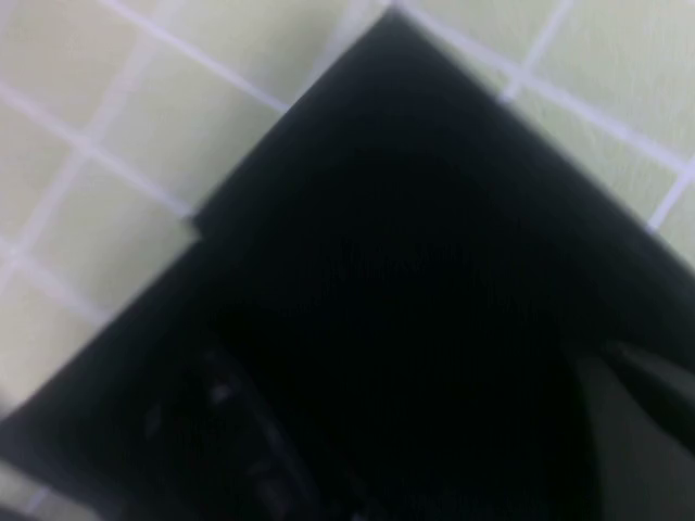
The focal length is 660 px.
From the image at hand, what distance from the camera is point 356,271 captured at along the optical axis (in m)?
0.174

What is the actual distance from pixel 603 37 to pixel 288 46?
86 mm

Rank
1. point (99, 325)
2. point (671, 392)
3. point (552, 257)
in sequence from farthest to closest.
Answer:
point (99, 325) > point (552, 257) > point (671, 392)

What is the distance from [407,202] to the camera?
0.571ft

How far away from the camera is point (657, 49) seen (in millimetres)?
170

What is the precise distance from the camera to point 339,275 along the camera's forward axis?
0.175m

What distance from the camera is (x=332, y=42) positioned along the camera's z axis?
188 millimetres

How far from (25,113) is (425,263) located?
0.444 ft

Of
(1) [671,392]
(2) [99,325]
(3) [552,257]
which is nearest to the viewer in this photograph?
(1) [671,392]

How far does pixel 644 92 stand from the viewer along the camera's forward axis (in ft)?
0.558

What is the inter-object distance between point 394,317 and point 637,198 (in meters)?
0.069

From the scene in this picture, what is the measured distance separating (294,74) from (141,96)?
0.158 feet

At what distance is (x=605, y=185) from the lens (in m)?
0.170

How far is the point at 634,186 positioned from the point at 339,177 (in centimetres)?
7.6

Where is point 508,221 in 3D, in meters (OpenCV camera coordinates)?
(0.042, -0.014, 0.169)

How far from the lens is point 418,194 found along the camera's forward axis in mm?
174

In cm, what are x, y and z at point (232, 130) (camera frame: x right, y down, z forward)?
(-3.3, -4.2, 19.2)

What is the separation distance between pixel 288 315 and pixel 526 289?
6.2cm

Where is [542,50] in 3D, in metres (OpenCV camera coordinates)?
(0.052, -0.060, 0.176)

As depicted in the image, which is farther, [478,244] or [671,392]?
[478,244]

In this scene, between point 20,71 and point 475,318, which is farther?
point 20,71

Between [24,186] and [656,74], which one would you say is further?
[24,186]

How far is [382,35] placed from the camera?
0.184m
